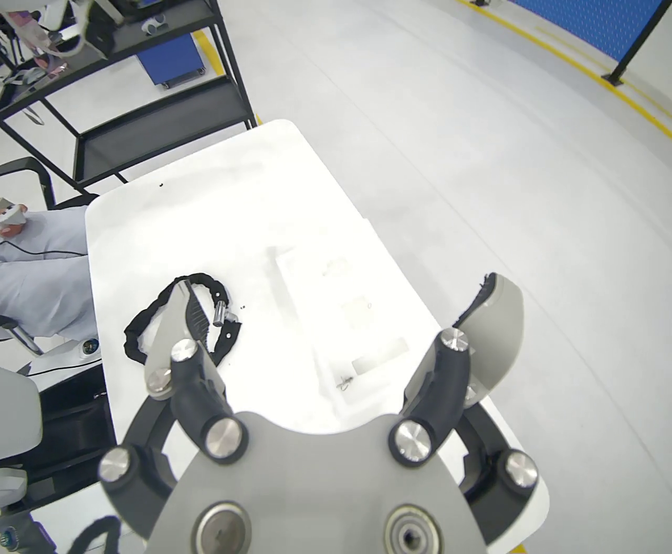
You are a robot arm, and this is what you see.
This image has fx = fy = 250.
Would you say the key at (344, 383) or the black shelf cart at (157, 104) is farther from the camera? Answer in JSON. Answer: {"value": "black shelf cart"}
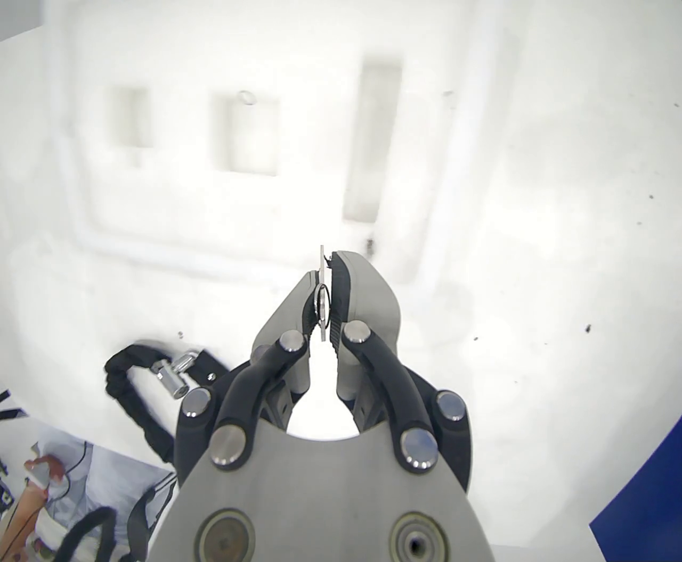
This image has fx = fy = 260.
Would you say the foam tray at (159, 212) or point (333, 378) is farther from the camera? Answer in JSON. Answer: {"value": "point (333, 378)"}
